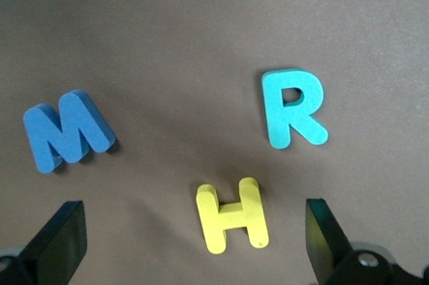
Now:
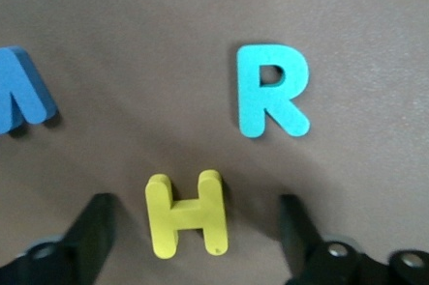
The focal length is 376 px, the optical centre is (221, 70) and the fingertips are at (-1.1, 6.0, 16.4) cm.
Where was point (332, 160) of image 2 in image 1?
[351, 161]
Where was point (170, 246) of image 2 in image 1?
[221, 243]
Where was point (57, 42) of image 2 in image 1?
[111, 83]
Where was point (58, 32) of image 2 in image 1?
[111, 75]
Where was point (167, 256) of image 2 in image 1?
[218, 251]
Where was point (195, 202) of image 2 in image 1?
[238, 205]
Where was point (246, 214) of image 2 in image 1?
[282, 212]
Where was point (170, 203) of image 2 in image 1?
[217, 207]
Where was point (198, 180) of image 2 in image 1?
[238, 187]
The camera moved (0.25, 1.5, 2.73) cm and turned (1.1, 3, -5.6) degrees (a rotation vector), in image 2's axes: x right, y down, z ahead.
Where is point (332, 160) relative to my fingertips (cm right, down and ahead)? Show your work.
Match in image 1: (351, 161)
Lens distortion: small
Corrected for the turn = (351, 161) rotated by (-1.1, -3, 5.6) degrees = (320, 178)
Disparity in y = 178 - 160 = 18 px
Pixels from centre = 178 - 70 = 108 px
Depth = (focal length * move down - pixels from centre * move ahead) / disparity = (376 * 1.5 - 108 * 2.73) / 18 = (564 - 294.84) / 18 = 269.16 / 18 = 15.0 cm
Right of the camera = (x - centre x) * depth / focal length = (332 - 221) * 15.0 / 376 = 4.4 cm
Down from the camera = (y - centre y) * depth / focal length = (160 - 70) * 15.0 / 376 = 3.6 cm
Offset = (right, down, depth) - fingertips = (4.4, 3.6, 15.0) - (-1.1, 6.0, 16.4) = (5.5, -2.4, -1.4) cm
Between the fingers? no
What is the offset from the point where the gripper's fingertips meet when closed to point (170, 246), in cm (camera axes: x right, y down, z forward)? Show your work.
Match in image 1: (221, 243)
Lens distortion: small
Corrected for the turn = (221, 243) rotated by (-1.1, -3, 5.6) degrees = (184, 250)
Disparity in x = 184 - 170 = 14 px
Pixels from centre = 184 - 221 = -37 px
Depth = (focal length * move right - pixels from centre * move ahead) / disparity = (376 * 0.25 - (-37) * 2.73) / 14 = (94 - (-101.01)) / 14 = 195.01 / 14 = 13.9 cm
Right of the camera = (x - centre x) * depth / focal length = (170 - 221) * 13.9 / 376 = -1.9 cm
Down from the camera = (y - centre y) * depth / focal length = (246 - 70) * 13.9 / 376 = 6.5 cm
Offset = (right, down, depth) - fingertips = (-1.9, 6.5, 13.9) - (-1.1, 6.0, 16.4) = (-0.8, 0.5, -2.5) cm
Between the fingers? maybe
